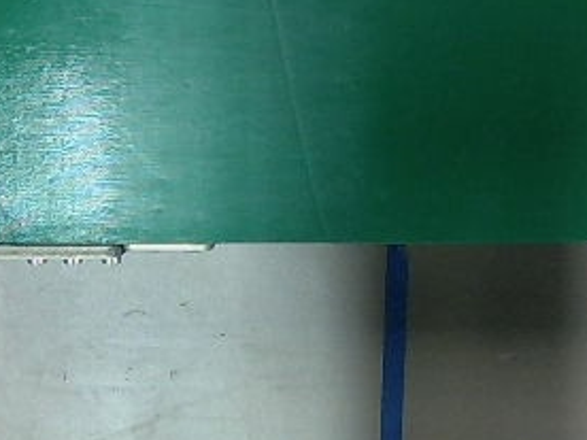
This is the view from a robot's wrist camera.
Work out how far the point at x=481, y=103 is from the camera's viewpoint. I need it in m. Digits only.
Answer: 0.357
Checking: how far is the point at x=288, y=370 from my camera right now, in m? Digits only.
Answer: 0.452
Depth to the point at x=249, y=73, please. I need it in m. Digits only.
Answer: 0.358
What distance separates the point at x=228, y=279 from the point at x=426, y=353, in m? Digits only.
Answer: 0.096
